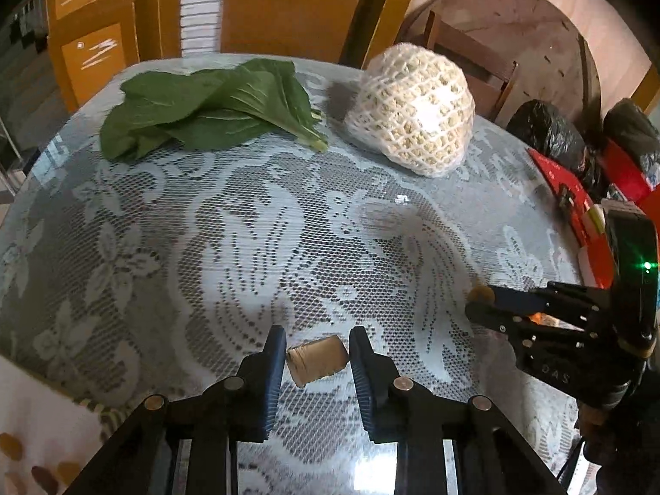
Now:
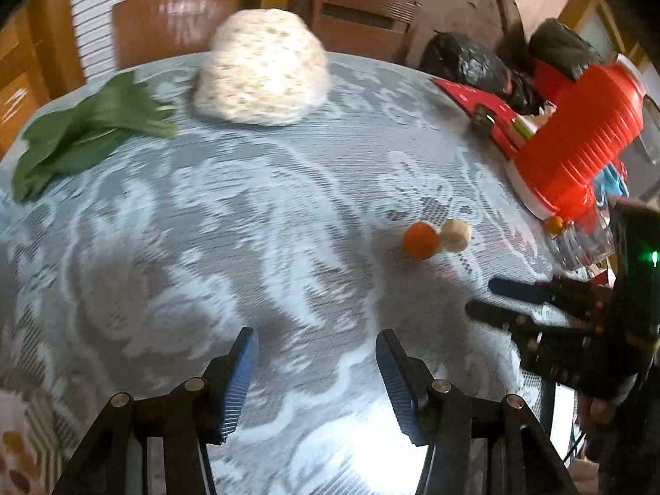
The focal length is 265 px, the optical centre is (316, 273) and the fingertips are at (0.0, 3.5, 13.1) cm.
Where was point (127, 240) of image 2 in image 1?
[271, 255]
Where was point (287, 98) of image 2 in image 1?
[444, 154]
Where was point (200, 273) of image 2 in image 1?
[357, 313]
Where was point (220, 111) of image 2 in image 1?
[381, 144]
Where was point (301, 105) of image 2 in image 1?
[451, 163]
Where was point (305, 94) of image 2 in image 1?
[457, 153]
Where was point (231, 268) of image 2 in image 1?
[387, 315]
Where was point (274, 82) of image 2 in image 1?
[437, 133]
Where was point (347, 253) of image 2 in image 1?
[473, 320]
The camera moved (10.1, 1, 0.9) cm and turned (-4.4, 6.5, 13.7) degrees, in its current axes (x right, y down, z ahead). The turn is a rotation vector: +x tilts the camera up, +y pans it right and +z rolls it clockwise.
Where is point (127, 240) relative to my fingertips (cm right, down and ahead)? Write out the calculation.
In image 1: (271, 255)
Lens distortion: too large to triangulate
Depth ≈ 18.3 cm
Right of the camera ≈ -16.1 cm
Down from the camera ≈ -2.8 cm
Offset = (right, down, depth) - fingertips = (-16.1, -2.8, 18.3) - (0.0, 3.5, 13.1) = (-16.1, -6.3, 5.2) cm
Between the fingers? no
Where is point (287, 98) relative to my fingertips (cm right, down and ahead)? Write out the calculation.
In image 1: (444, 154)
Lens distortion: too large to triangulate
Depth ≈ 22.3 cm
Right of the camera ≈ -3.0 cm
Down from the camera ≈ -17.5 cm
Offset = (right, down, depth) - fingertips = (-3.0, -17.5, 22.3) - (0.0, 3.5, 13.1) = (-3.0, -21.0, 9.2) cm
Between the fingers? no
